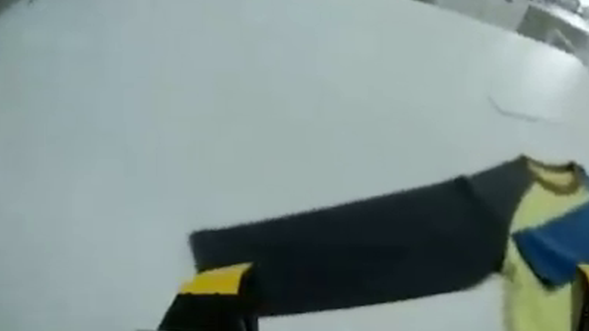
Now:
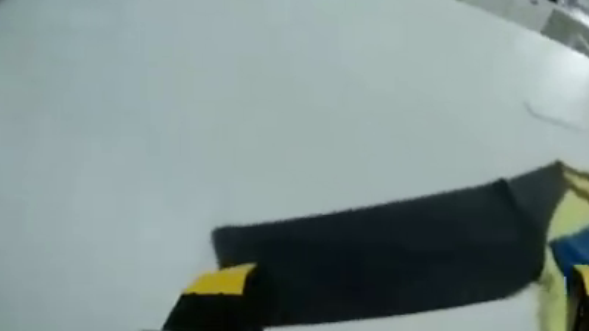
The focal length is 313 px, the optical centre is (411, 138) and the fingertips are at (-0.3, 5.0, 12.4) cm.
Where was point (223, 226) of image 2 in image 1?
[200, 230]
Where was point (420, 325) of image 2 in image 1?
[385, 316]
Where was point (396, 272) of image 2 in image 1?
[361, 267]
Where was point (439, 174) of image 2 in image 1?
[401, 173]
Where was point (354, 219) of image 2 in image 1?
[320, 219]
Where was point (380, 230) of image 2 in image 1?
[345, 228]
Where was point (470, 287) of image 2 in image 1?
[433, 279]
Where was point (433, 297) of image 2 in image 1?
[398, 290]
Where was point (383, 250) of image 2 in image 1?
[348, 247]
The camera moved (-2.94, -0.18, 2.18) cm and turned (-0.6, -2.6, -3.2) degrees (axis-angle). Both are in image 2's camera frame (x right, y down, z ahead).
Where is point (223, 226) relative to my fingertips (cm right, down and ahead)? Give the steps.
Same point in image 1: (200, 230)
Lens distortion: too large to triangulate
Depth ≈ 21.9 cm
Right of the camera ≈ -15.7 cm
Down from the camera ≈ 7.4 cm
From the fingertips = (right, down, depth) - fingertips = (-15.7, 7.4, 21.9) - (-0.3, 5.0, 12.4) = (-15.4, 2.4, 9.5) cm
Is that point where the fingertips would close? no
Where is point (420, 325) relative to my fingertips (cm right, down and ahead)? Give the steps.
Same point in image 1: (385, 316)
Lens distortion: too large to triangulate
Depth ≈ 22.2 cm
Right of the camera ≈ 0.7 cm
Down from the camera ≈ 15.3 cm
From the fingertips = (right, down, depth) - fingertips = (0.7, 15.3, 22.2) - (-0.3, 5.0, 12.4) = (1.0, 10.3, 9.8) cm
Is that point where the fingertips would close? no
